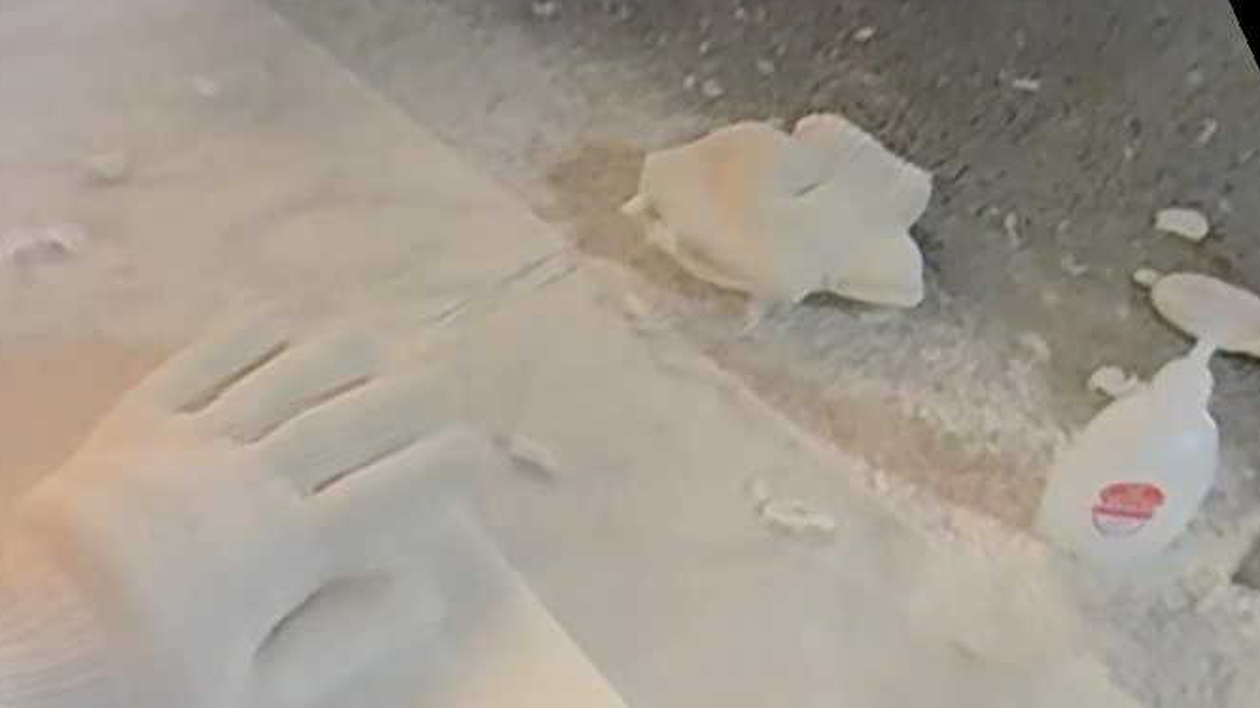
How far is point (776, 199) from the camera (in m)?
0.505
